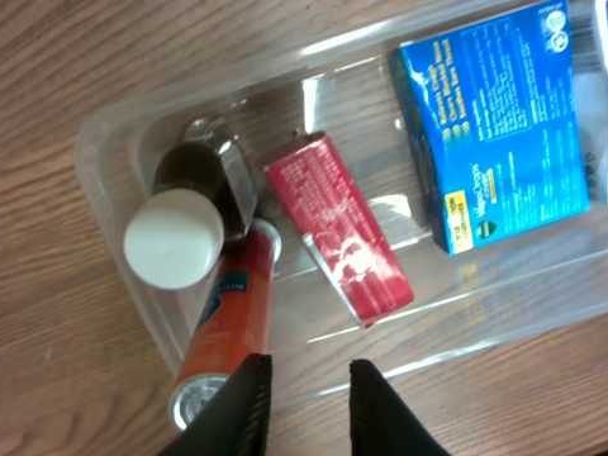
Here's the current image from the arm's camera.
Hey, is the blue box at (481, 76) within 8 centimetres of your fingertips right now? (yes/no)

No.

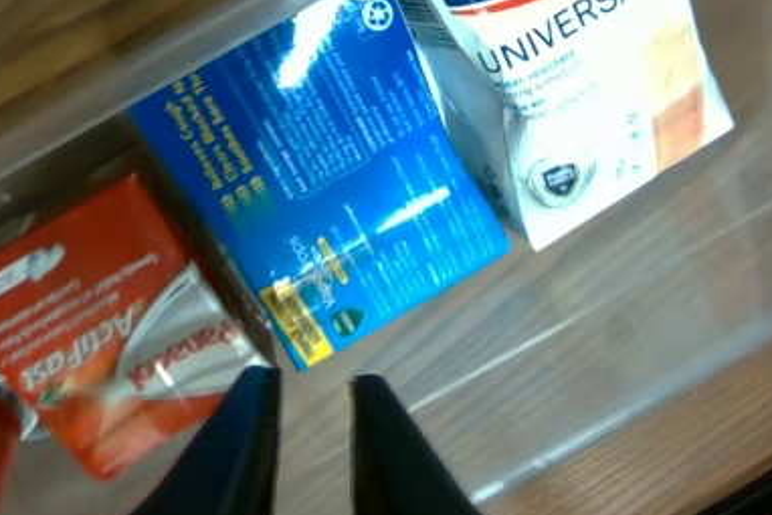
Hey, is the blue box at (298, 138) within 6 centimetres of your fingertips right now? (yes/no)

No.

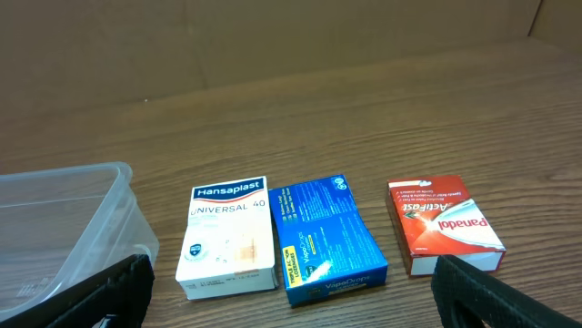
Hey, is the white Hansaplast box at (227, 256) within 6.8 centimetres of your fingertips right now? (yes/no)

No.

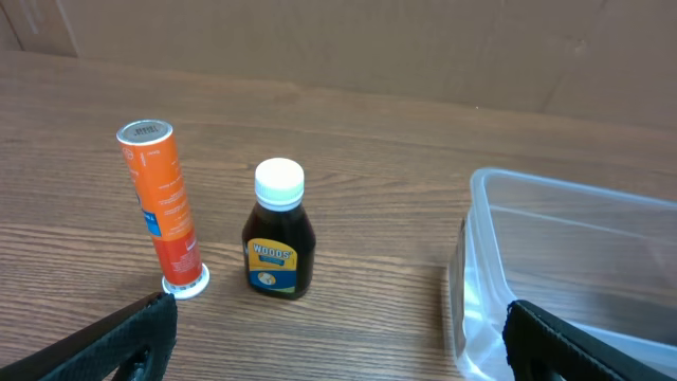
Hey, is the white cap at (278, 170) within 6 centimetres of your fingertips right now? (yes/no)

No.

